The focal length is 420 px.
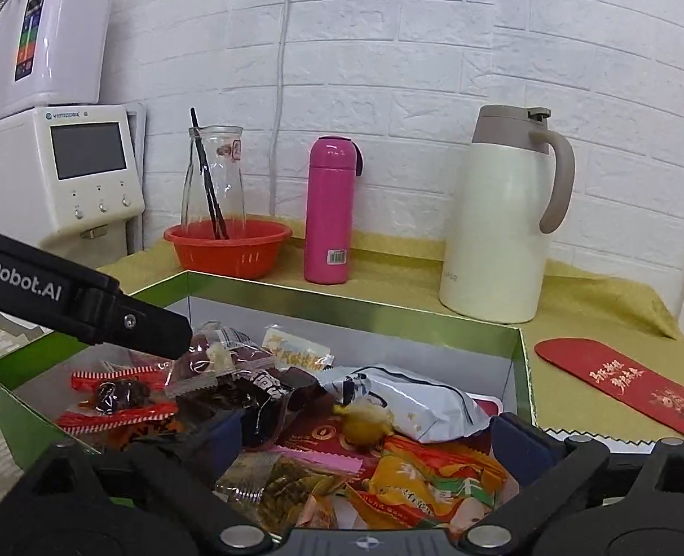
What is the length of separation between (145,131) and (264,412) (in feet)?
2.33

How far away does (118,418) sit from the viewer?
17.1 cm

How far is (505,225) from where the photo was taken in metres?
0.45

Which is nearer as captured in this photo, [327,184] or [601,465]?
[601,465]

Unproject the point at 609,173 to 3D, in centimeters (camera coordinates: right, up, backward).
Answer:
(36.8, 15.3, -48.8)

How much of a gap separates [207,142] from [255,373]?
1.290 ft

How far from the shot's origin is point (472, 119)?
1.766 ft

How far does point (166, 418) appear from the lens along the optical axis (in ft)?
0.59

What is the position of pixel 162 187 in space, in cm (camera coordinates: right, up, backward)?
(-34.0, 17.5, -73.5)

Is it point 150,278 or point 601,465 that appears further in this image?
point 150,278

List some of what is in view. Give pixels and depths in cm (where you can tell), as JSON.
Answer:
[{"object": "white pouch", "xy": [418, 402], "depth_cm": 22.0}, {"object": "white appliance", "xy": [85, 171], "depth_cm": 60.4}, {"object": "yellow candy", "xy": [365, 424], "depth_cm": 21.5}, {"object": "box", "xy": [520, 362]}]

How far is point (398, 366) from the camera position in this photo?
301 millimetres

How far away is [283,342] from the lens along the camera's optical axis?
323 mm

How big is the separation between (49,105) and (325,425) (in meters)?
0.72

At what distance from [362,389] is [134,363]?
152 mm

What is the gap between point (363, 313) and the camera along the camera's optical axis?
0.990 feet

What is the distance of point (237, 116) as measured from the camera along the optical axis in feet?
2.14

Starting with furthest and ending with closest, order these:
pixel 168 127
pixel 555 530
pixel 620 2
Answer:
pixel 168 127
pixel 620 2
pixel 555 530
